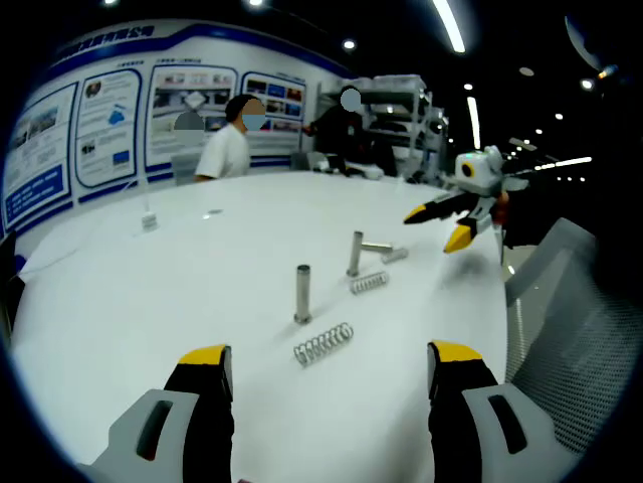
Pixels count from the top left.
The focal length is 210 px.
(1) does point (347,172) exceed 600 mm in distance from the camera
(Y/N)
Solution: Y.
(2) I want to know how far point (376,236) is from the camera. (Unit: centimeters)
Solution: Around 40.0 cm.
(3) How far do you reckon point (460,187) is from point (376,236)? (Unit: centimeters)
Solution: Around 18.7 cm.
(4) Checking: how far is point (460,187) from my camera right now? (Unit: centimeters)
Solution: Around 30.9 cm.
